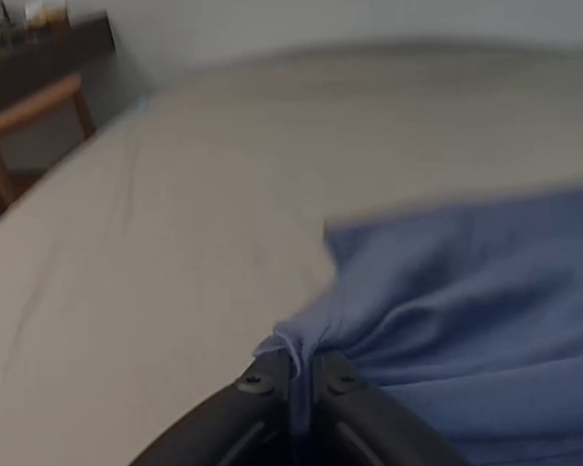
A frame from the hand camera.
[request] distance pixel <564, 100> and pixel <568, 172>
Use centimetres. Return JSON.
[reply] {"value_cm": 28.5}
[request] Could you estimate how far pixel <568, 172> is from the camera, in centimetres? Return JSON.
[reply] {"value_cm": 50.6}
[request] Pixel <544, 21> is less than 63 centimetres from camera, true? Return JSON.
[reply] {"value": false}
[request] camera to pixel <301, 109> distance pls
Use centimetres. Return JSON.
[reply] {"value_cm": 81.7}
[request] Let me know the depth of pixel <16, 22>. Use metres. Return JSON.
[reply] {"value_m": 1.271}
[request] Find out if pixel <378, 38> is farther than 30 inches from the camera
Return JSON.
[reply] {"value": true}
